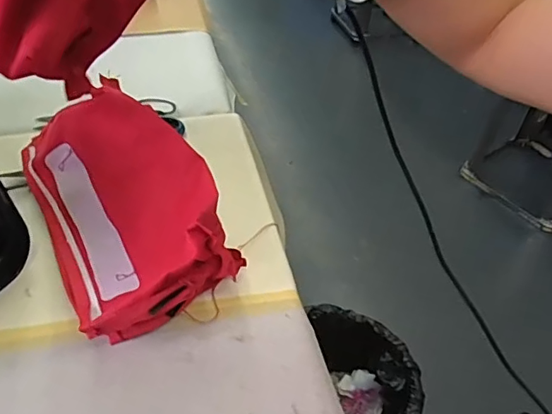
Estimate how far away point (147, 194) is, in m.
0.333
